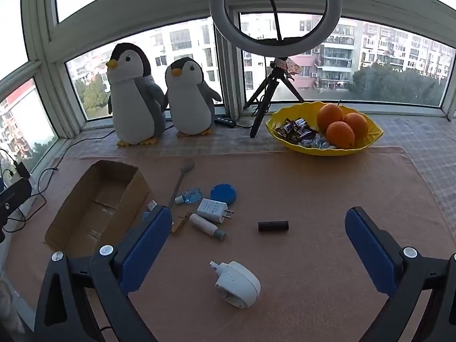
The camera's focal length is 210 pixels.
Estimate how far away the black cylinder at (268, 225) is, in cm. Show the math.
Real size ≈ 5.0 cm
Endpoints: (258, 226), (288, 225)
Size in the image = √((288 − 258)² + (226 − 225)²) = 30 px
Depth = focal length × real size ÷ size in the image = 210 × 5.0 ÷ 30 = 35.0 cm
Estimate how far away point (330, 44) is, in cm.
52.6
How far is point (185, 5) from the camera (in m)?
0.397
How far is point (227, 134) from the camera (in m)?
0.567
